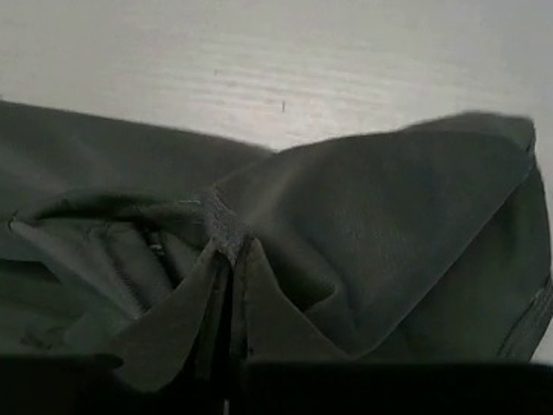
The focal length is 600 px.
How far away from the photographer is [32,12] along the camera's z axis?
0.310 metres

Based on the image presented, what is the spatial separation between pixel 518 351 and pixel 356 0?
0.577 feet

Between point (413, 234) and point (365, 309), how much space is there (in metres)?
0.037

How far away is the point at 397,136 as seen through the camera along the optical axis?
25.2cm

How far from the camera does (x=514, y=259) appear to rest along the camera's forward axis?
0.258 meters

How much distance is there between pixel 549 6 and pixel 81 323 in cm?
26.4

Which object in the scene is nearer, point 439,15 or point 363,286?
point 363,286

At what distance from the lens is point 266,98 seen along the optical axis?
0.288 metres

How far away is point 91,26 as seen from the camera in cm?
30.4

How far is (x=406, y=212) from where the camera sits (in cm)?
23.4

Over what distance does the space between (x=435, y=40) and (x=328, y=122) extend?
0.205ft

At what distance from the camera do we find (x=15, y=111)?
1.001 ft

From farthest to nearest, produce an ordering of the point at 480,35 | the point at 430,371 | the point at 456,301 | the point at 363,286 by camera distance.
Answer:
the point at 480,35, the point at 456,301, the point at 363,286, the point at 430,371

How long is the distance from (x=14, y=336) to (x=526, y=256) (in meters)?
0.243

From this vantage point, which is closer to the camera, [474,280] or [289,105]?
[474,280]

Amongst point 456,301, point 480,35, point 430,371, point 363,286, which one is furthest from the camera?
point 480,35

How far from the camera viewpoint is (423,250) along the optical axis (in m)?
0.231

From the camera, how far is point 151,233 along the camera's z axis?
276 mm

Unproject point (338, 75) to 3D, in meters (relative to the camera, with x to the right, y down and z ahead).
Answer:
(0.029, -0.063, 0.283)

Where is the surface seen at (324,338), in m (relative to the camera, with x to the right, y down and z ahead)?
(0.007, 0.019, 0.088)

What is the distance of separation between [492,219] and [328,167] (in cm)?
8.0

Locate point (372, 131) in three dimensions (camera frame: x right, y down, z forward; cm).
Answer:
(4.5, -3.6, 27.9)
